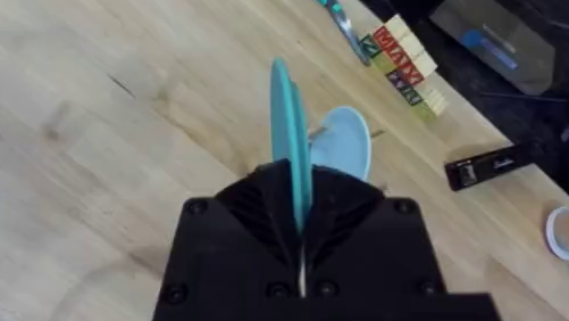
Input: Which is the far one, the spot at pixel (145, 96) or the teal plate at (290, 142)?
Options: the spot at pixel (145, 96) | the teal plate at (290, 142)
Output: the spot at pixel (145, 96)
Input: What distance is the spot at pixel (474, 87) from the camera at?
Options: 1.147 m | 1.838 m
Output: 1.838 m
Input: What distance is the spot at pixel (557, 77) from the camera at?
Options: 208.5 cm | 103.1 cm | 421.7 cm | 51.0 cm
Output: 208.5 cm
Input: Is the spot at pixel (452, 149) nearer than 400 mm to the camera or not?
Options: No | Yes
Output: No
